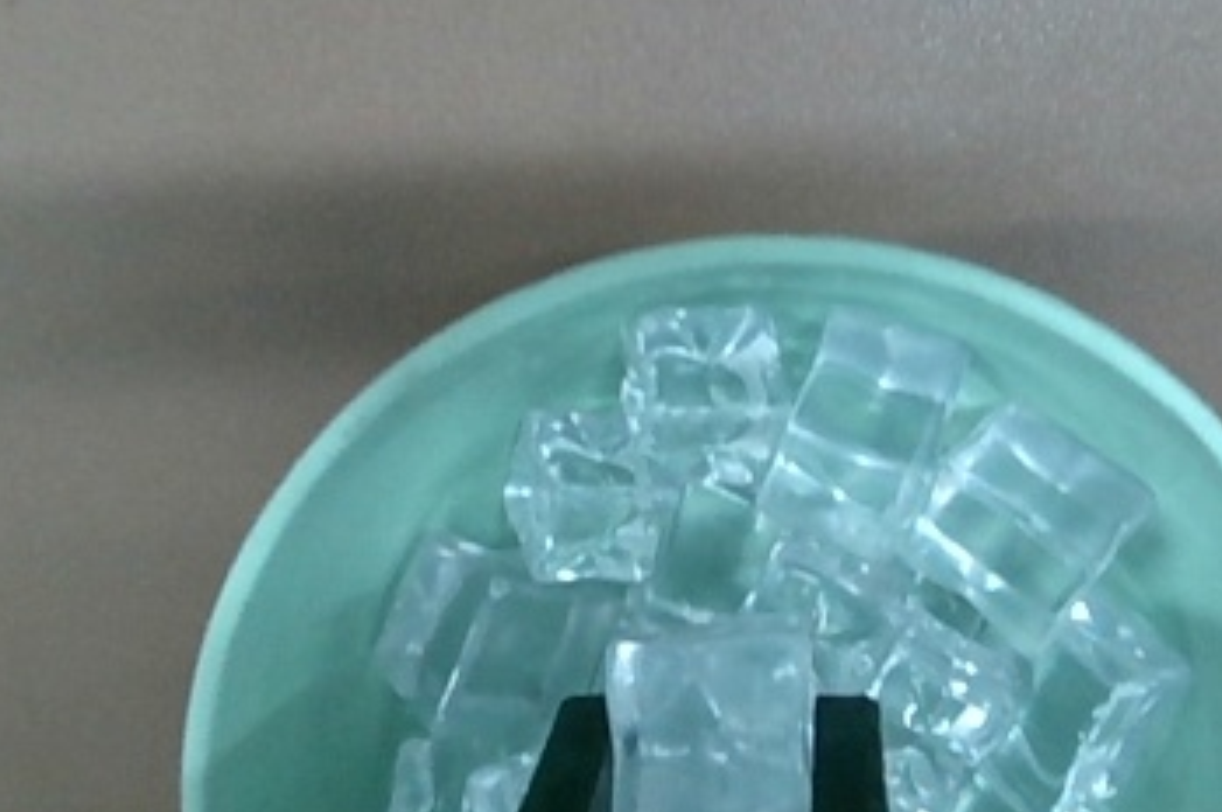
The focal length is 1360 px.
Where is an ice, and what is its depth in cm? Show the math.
Location: (709, 705)
Opposite edges: (616, 745), (812, 736)
Size in pixels = √((812 - 616)² + (745 - 736)²) = 196 px
Actual size ≈ 2.2 cm
Depth = focal length × actual size / size in pixels = 1360 × 2.2 / 196 = 15.3 cm
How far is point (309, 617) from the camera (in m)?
0.165
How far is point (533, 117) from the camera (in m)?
0.193
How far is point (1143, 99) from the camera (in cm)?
19.2
